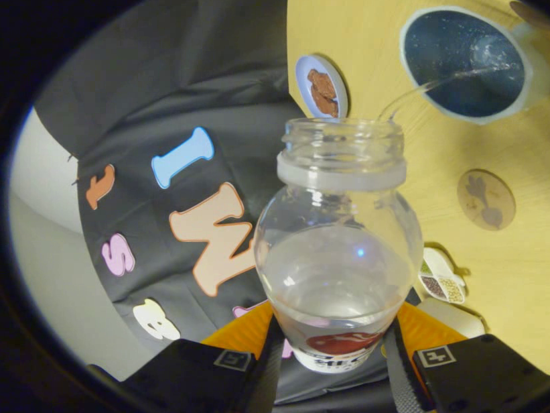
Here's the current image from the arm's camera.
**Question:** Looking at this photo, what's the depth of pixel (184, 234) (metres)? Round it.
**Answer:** Approximately 0.75 m.

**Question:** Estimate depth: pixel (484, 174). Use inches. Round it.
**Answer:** 6 in.

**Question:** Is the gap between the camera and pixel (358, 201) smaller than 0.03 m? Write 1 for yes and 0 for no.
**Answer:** 0

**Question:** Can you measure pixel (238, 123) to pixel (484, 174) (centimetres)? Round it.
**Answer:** Roughly 79 cm.

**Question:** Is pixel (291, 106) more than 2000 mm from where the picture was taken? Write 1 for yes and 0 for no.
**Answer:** 0

